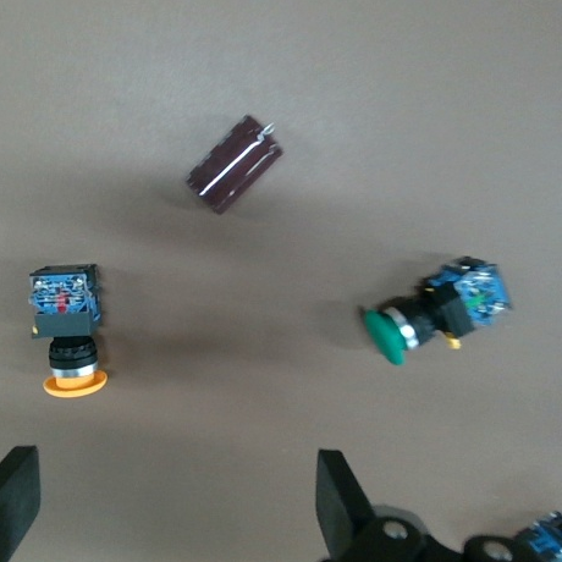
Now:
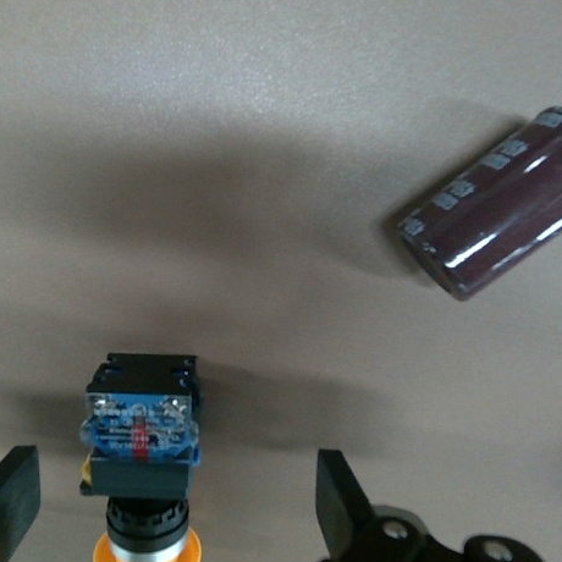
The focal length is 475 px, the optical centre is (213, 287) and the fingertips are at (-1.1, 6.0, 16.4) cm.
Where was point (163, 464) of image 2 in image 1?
[73, 314]
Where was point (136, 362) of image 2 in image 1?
[60, 266]
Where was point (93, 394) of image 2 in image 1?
[33, 277]
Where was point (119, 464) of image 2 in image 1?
[50, 316]
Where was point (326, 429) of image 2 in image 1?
[175, 302]
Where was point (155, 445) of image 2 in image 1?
[68, 303]
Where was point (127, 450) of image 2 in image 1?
[54, 307]
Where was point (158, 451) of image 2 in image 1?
[70, 306]
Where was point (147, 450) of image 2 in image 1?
[64, 306]
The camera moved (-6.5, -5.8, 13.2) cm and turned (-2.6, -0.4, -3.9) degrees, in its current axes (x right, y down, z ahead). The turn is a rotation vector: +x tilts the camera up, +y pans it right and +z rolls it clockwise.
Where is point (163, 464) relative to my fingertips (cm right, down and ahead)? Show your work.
Match in image 1: (73, 314)
Lens distortion: small
Corrected for the turn = (73, 314) rotated by (2.6, 0.4, 3.9) degrees = (76, 283)
Disparity in y = 283 - 464 = -181 px
Pixels from centre = 283 - 287 = -4 px
Depth = (focal length * move down - pixels from centre * move ahead) / disparity = (475 * (-5.8) - (-4) * 13.2) / (-181) = (-2755 - (-52.8)) / (-181) = -2702.2 / (-181) = 14.9 cm
Right of the camera = (x - centre x) * depth / focal length = (163 - 213) * 14.9 / 475 = -1.6 cm
Down from the camera = (y - centre y) * depth / focal length = (464 - 287) * 14.9 / 475 = 5.6 cm
From the fingertips = (right, down, depth) - fingertips = (-1.6, 5.6, 14.9) - (-1.1, 6.0, 16.4) = (-0.5, -0.4, -1.5) cm
If I closed now, would that point be between the fingertips? yes
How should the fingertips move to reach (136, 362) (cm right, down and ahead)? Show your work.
Match in image 1: (60, 266)
Lens distortion: small
Corrected for the turn = (60, 266) rotated by (2.6, 0.4, 3.9) degrees = (66, 234)
Disparity in y = 234 - 362 = -128 px
Pixels from centre = 234 - 287 = -53 px
Depth = (focal length * move down - pixels from centre * move ahead) / disparity = (475 * (-5.8) - (-53) * 13.2) / (-128) = (-2755 - (-699.6)) / (-128) = -2055.4 / (-128) = 16.1 cm
Right of the camera = (x - centre x) * depth / focal length = (136 - 213) * 16.1 / 475 = -2.6 cm
Down from the camera = (y - centre y) * depth / focal length = (362 - 287) * 16.1 / 475 = 2.5 cm
From the fingertips = (right, down, depth) - fingertips = (-2.6, 2.5, 16.1) - (-1.1, 6.0, 16.4) = (-1.5, -3.5, -0.3) cm
If I closed now, would that point be between the fingertips? no
